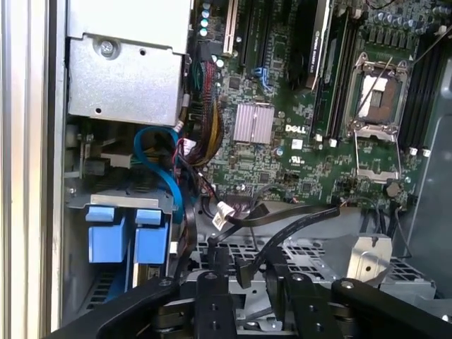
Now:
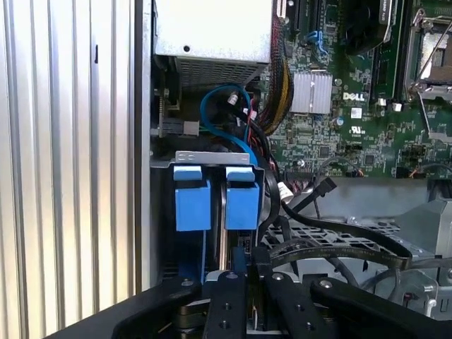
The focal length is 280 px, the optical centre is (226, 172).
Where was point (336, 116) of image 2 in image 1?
[277, 146]
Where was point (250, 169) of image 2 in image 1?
[159, 212]
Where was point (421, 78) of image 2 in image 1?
[360, 116]
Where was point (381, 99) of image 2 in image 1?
[317, 135]
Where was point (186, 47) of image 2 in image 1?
[97, 109]
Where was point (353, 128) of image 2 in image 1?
[293, 157]
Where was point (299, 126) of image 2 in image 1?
[241, 153]
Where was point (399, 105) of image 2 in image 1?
[334, 141]
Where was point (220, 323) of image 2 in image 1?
on the gripper
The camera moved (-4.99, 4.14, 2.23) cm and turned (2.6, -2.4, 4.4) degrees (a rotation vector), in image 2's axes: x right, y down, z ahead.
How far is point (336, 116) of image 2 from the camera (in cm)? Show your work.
Same point in image 1: (277, 146)
Lens distortion: small
Without the rotation = (277, 146) rotated by (-2.6, 2.4, -4.4) degrees = (287, 154)
Disparity in x = 287 − 336 = -49 px
Pixels from centre = 287 − 226 = 61 px
Depth = (focal length × move right − pixels from centre × move ahead) / disparity = (280 × (-4.99) − 61 × 2.23) / (-49) = (-1397.2 − 136.03) / (-49) = -1533.23 / (-49) = 31.3 cm
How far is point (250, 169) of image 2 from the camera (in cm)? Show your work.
Same point in image 1: (159, 212)
Lens distortion: small
Without the rotation = (159, 212) rotated by (-2.6, 2.4, -4.4) degrees = (175, 229)
Disparity in x = 175 − 250 = -75 px
Pixels from centre = 175 − 226 = -51 px
Depth = (focal length × move right − pixels from centre × move ahead) / disparity = (280 × (-4.99) − (-51) × 2.23) / (-75) = (-1397.2 − (-113.73)) / (-75) = -1283.47 / (-75) = 17.1 cm
